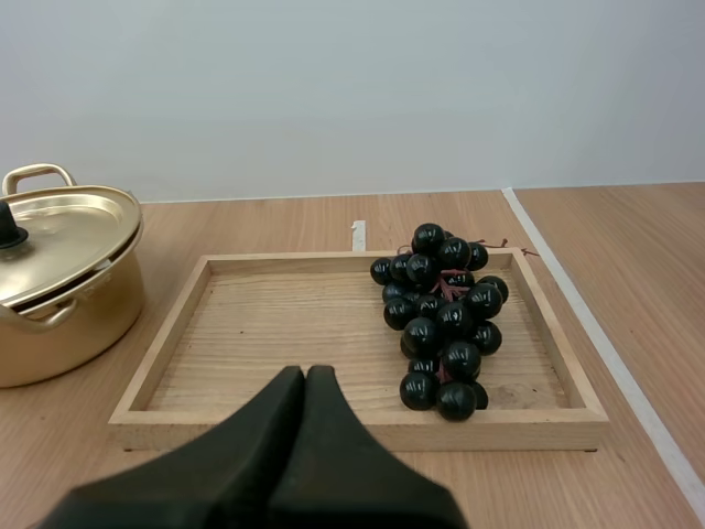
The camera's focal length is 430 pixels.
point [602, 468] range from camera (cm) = 22.0
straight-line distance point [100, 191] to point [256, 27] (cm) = 20.0
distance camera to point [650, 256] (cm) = 36.7
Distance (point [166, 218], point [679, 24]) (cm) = 53.2
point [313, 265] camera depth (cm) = 35.1
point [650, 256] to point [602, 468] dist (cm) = 22.6
